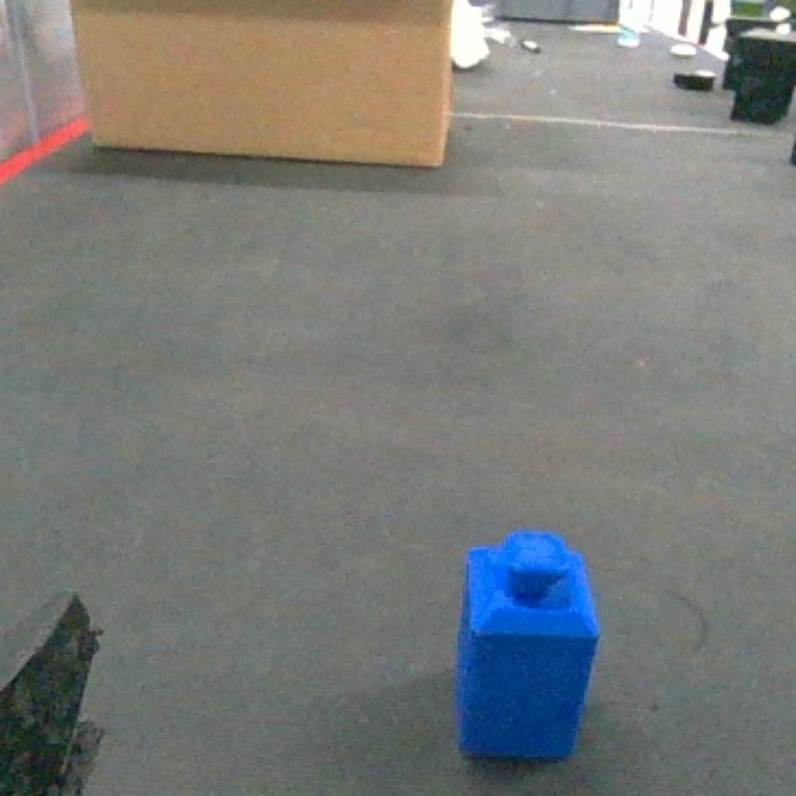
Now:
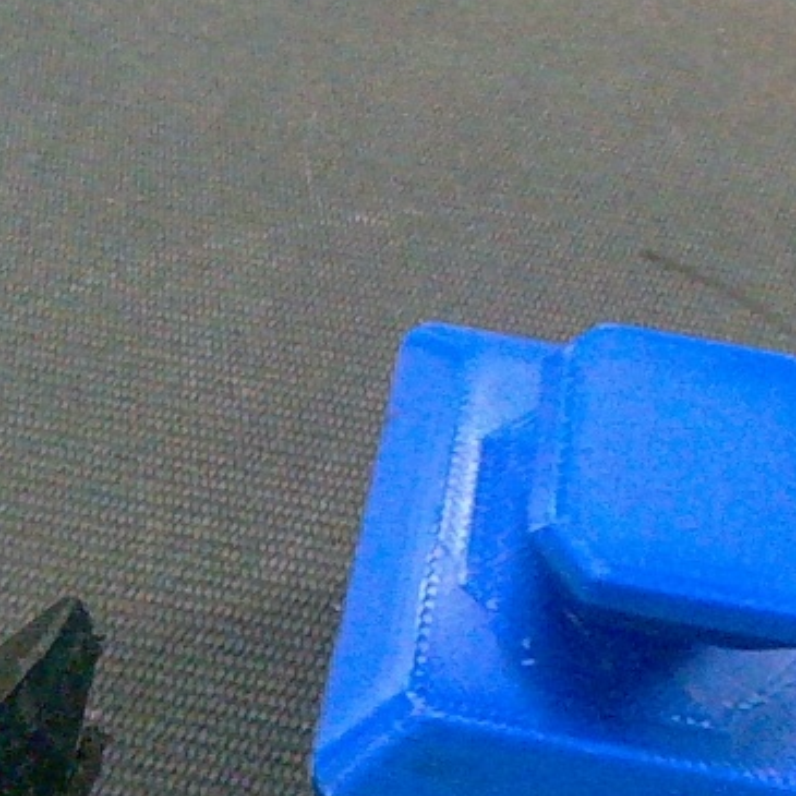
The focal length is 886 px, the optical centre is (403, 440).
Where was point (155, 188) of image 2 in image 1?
[325, 544]
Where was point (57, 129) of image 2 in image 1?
[275, 525]
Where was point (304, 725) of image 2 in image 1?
[439, 709]
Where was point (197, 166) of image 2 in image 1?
[339, 534]
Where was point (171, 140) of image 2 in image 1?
[325, 525]
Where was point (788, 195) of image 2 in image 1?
[591, 516]
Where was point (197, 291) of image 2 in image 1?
[355, 581]
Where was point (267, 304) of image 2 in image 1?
[385, 582]
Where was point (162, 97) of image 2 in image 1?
[315, 507]
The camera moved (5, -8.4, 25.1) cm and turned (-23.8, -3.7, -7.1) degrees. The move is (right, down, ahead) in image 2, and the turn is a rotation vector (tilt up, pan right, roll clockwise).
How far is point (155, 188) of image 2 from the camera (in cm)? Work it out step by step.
Same point in image 1: (325, 544)
Lens distortion: small
Corrected for the turn = (325, 544) rotated by (23.8, 3.7, 7.1) degrees = (392, 161)
Shift in x = 392 − 155 = 237 px
Pixels from centre = 392 − 403 = -11 px
Depth = (focal length × move right − pixels from centre × move ahead) / shift = (886 × 5 − (-11) × 25.1) / 237 = (4430 − (-276.1)) / 237 = 4706.1 / 237 = 19.9 cm
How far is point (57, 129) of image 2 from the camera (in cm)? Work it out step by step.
Same point in image 1: (275, 525)
Lens distortion: small
Corrected for the turn = (275, 525) rotated by (23.8, 3.7, 7.1) degrees = (342, 134)
Shift in x = 342 − 57 = 285 px
Pixels from centre = 342 − 403 = -61 px
Depth = (focal length × move right − pixels from centre × move ahead) / shift = (886 × 5 − (-61) × 25.1) / 285 = (4430 − (-1531.1)) / 285 = 5961.1 / 285 = 20.9 cm
